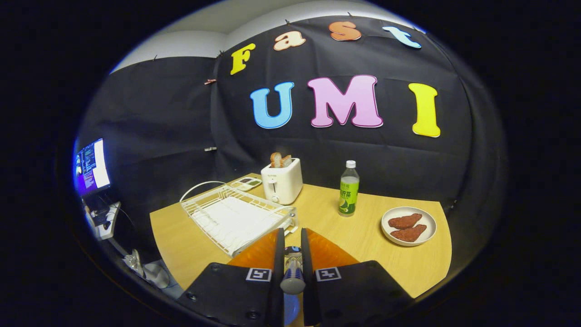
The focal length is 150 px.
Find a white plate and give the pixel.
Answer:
[429,236]

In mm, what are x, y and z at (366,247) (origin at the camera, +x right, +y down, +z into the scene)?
(186, 232, 304)

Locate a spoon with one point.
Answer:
(292,277)

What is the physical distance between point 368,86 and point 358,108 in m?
0.145

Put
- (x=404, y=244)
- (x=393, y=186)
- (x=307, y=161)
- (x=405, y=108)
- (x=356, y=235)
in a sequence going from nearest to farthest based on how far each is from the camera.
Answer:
(x=404, y=244) < (x=356, y=235) < (x=405, y=108) < (x=393, y=186) < (x=307, y=161)

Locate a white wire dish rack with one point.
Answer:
[236,217]

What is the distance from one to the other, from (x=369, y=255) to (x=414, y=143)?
0.560m

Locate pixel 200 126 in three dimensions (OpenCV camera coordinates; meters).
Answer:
(-0.764, -0.404, 0.988)

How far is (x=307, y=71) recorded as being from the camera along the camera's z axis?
610mm

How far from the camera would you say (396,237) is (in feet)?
0.948

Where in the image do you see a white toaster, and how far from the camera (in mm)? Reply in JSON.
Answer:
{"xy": [282, 180], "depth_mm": 525}

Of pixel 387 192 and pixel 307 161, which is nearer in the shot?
pixel 387 192

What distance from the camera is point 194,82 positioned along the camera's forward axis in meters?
0.818

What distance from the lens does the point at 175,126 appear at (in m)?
0.802

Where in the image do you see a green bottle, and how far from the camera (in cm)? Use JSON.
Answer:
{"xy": [348, 190], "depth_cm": 41.9}

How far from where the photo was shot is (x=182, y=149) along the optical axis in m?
0.892

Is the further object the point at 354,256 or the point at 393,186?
the point at 393,186

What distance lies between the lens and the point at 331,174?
0.738 meters

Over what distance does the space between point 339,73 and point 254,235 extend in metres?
0.839

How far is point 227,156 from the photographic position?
112.6 centimetres

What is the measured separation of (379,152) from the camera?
588 millimetres

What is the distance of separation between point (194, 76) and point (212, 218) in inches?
50.92

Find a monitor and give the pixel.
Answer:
[92,167]
